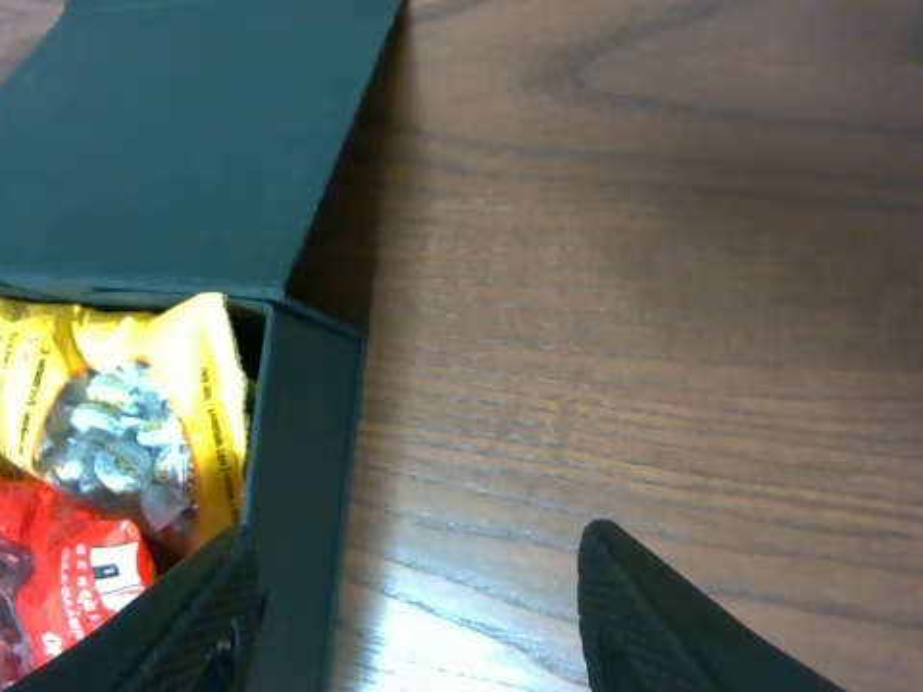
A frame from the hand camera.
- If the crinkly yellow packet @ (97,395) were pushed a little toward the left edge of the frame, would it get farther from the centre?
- Yes.
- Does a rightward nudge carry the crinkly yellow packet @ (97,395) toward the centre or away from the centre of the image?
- Toward the centre.
